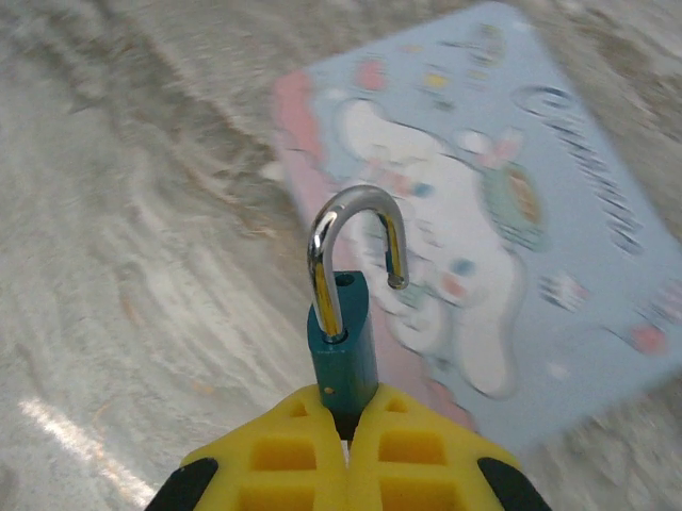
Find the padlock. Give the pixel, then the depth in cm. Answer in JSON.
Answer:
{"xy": [344, 350], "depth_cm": 7.5}

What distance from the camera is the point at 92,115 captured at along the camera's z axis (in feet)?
0.828

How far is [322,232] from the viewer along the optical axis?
0.232 feet

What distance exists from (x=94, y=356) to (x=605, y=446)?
0.272 metres

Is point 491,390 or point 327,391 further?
point 491,390

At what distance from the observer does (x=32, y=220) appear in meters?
0.234

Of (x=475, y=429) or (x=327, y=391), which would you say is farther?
(x=475, y=429)

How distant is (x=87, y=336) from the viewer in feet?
0.720

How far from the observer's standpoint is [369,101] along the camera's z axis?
0.576 feet

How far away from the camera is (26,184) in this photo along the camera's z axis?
239 mm

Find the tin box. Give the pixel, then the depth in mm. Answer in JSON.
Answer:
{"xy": [513, 212], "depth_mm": 165}

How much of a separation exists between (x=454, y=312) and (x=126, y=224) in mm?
188

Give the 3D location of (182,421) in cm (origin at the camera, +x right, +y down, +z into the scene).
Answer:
(-8.2, 8.4, 21.1)

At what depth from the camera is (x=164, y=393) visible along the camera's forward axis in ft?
0.703

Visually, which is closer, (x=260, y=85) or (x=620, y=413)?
(x=620, y=413)

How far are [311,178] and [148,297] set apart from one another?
123 mm

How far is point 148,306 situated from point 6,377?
78mm

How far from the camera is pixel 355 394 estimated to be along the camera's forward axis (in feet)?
0.264

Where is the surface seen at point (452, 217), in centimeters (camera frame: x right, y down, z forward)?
(4.3, -1.5, 16.4)
